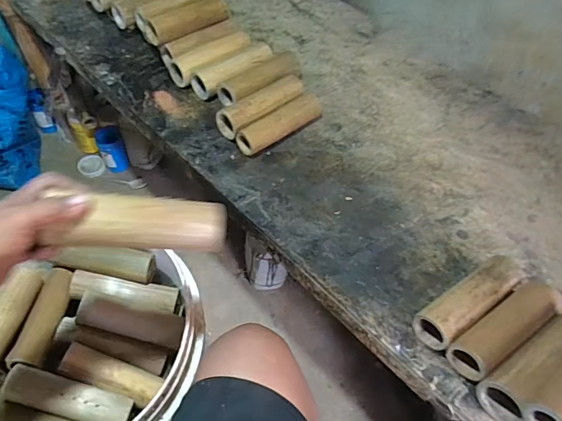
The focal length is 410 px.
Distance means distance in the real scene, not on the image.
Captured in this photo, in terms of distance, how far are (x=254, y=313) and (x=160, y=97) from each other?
626 millimetres

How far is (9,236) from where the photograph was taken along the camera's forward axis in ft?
1.14

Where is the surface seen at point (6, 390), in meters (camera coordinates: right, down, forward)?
(-0.383, 0.252, 0.528)

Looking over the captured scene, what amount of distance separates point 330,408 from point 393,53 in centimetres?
86.6

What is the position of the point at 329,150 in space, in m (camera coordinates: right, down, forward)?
(0.088, -0.111, 0.794)

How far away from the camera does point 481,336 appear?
551 mm

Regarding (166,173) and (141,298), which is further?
(166,173)

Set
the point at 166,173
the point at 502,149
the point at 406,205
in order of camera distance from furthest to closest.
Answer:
the point at 166,173 > the point at 502,149 > the point at 406,205

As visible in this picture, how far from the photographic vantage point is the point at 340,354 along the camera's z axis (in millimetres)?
1105

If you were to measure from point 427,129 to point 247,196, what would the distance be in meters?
0.41

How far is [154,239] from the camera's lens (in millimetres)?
440

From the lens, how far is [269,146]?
0.78m

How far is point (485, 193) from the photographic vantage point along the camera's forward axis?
0.79 m

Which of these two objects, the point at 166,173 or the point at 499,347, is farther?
the point at 166,173

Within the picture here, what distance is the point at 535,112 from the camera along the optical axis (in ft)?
3.11

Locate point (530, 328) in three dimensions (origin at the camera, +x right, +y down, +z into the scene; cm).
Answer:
(32.1, 15.5, 56.1)

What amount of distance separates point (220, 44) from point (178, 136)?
0.784 feet

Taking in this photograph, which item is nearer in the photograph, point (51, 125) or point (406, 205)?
point (406, 205)

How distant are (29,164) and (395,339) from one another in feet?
4.28

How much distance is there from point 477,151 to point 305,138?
0.34 m

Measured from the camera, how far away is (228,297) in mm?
1168

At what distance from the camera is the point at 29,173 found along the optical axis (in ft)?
4.39

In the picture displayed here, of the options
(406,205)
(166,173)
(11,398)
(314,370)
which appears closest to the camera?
(11,398)
